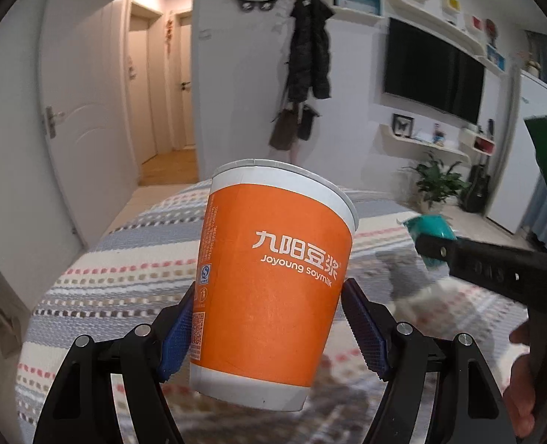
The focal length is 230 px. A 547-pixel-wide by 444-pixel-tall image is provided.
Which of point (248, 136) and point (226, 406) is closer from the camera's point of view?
point (226, 406)

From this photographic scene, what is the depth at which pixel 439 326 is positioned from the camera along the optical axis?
159 millimetres

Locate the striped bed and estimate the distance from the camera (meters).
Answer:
(126,277), 0.192 meters

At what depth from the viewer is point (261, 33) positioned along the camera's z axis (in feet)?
3.680

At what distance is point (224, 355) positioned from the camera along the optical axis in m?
0.071

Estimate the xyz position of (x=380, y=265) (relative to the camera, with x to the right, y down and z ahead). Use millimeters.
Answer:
(117, 47, 226)

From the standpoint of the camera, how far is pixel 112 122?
144.3cm

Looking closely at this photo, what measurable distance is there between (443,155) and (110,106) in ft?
9.396

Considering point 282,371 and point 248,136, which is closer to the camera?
point 282,371

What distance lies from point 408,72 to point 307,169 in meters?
1.122

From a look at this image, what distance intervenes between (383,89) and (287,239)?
170.4cm

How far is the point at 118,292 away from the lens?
0.577ft

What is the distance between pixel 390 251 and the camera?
0.803ft

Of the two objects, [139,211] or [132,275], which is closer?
[132,275]

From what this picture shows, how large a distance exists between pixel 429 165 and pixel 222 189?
202.8 centimetres

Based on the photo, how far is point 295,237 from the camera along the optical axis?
0.087 meters

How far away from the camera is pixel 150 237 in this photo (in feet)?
0.801

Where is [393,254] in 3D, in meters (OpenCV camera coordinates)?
(0.140, 0.038, 0.240)
